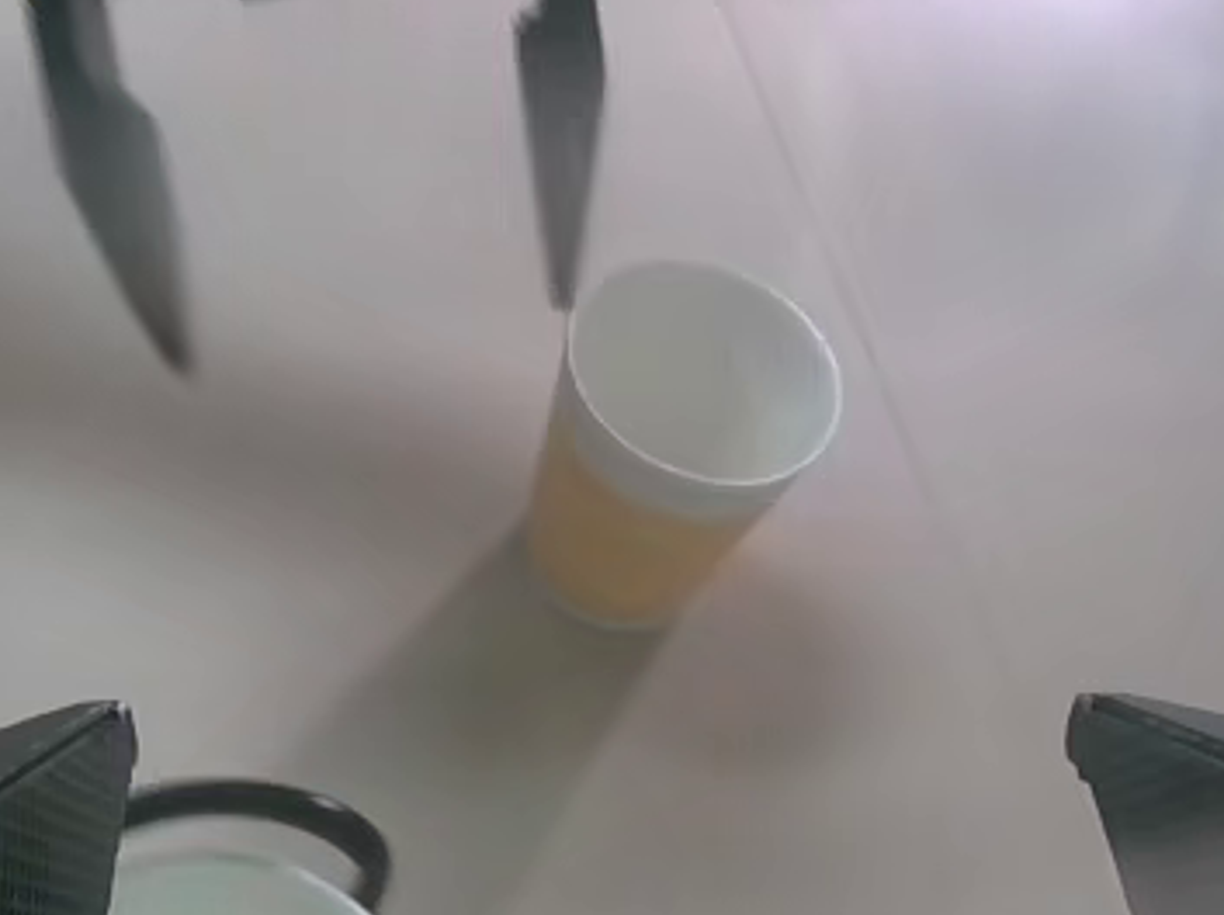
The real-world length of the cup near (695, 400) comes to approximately 0.10 meters.
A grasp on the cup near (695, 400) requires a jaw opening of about 0.06 meters.
